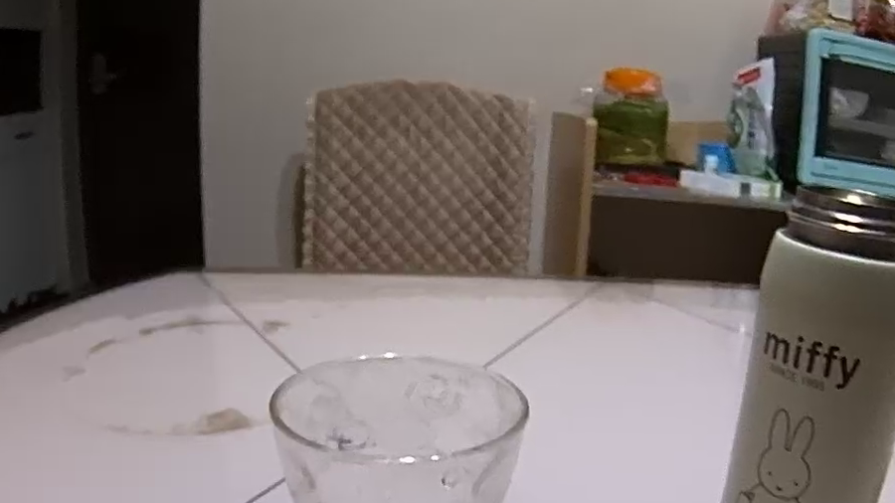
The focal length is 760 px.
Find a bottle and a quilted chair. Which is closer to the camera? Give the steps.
Bottle: pixel (824, 385), depth ≈ 23.4 cm
Quilted chair: pixel (417, 176), depth ≈ 134.4 cm
Compare the depths: 23.4 < 134.4
Answer: bottle
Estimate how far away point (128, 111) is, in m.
2.872
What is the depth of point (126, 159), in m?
2.930
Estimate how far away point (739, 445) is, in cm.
27.7
